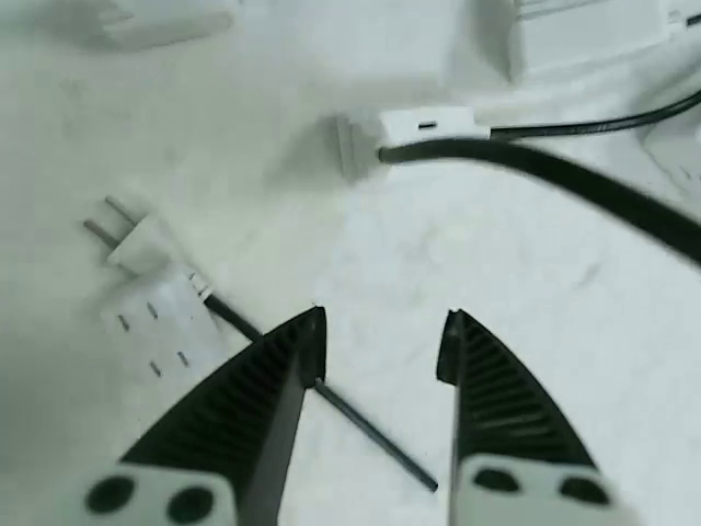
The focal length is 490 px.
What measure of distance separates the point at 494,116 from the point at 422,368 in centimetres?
10.8

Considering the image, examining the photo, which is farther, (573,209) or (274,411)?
(573,209)

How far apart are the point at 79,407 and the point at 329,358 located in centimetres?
10.3

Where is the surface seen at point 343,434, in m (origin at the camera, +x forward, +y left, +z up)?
(0.212, 0.008, -0.073)

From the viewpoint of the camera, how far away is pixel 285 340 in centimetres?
11.9

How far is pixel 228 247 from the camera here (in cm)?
19.7

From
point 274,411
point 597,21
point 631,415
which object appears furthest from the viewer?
point 631,415

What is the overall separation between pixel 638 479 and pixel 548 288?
101 mm

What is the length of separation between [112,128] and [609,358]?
22.5 centimetres

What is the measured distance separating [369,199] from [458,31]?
0.243 feet

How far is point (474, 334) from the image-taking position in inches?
4.72

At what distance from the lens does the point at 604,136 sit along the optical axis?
20.4cm

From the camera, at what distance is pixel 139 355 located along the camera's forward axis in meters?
0.178

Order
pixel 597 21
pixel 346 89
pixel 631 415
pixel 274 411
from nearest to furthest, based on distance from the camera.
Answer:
1. pixel 274 411
2. pixel 597 21
3. pixel 346 89
4. pixel 631 415

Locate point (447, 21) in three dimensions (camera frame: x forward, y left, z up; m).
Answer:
(0.194, -0.033, 0.095)

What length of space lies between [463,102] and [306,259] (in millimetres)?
89

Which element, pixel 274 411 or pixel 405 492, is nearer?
pixel 274 411

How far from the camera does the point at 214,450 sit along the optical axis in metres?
0.084

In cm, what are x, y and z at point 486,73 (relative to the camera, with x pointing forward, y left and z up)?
(19.7, -5.0, 7.5)

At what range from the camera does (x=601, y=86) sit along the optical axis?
20.1cm

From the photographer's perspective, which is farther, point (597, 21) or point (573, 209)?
point (573, 209)

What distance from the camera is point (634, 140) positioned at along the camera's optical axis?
205 mm

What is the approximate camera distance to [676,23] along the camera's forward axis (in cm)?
20.1
